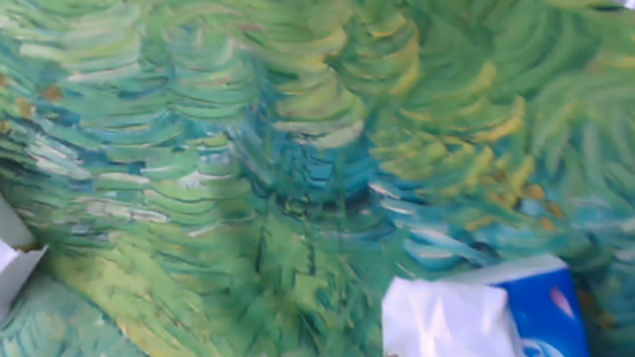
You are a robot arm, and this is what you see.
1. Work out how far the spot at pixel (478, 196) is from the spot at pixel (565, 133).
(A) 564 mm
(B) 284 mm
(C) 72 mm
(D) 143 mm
C
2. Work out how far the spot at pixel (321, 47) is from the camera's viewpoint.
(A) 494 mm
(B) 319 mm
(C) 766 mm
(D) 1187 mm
A
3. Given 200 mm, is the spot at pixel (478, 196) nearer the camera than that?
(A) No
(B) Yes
A
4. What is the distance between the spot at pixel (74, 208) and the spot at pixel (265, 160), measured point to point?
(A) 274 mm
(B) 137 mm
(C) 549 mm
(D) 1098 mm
B
